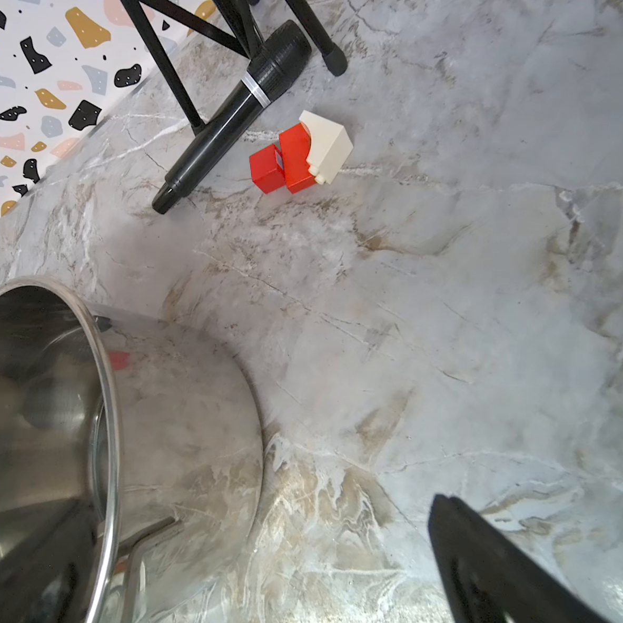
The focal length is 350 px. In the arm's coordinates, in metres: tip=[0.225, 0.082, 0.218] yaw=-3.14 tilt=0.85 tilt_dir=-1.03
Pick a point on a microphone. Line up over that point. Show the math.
Microphone: at (279, 62)
Going straight down, the gripper lands at: (406, 447)
Offset right in the image ~ -0.083 m
Offset up in the image ~ 0.334 m
Image right, in the arm's axes = (cos(yaw), sin(yaw)) = (cos(-3.14), sin(-3.14)) = (-1.000, -0.002)
Image up, in the arm's axes = (-sin(yaw), cos(yaw)) = (0.002, -1.000)
Move = offset right * image right + offset up * image up = -0.083 * (-1.000, -0.002) + 0.334 * (0.002, -1.000) = (0.084, -0.334) m
Goal = tip + move = (0.225, 0.082) + (0.084, -0.334) = (0.309, -0.252) m
Distance to move = sqrt(0.084**2 + (-0.334)**2) = 0.344 m
Already lined up (within 0.02 m)? 0.344 >= 0.02, so no
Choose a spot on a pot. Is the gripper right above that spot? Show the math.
Pot: at (89, 424)
Going straight down, the gripper lands at: (406, 447)
Offset right in the image ~ -0.319 m
Offset up in the image ~ 0.008 m
Image right, in the arm's axes = (cos(yaw), sin(yaw)) = (cos(-3.14), sin(-3.14)) = (-1.000, -0.002)
Image up, in the arm's axes = (-sin(yaw), cos(yaw)) = (0.002, -1.000)
Move = offset right * image right + offset up * image up = -0.319 * (-1.000, -0.002) + 0.008 * (0.002, -1.000) = (0.319, -0.007) m
Goal = tip + move = (0.225, 0.082) + (0.319, -0.007) = (0.544, 0.075) m
Distance to move = sqrt(0.319**2 + (-0.007)**2) = 0.319 m
Lined up (within 0.02 m)? 0.319 >= 0.02, so no
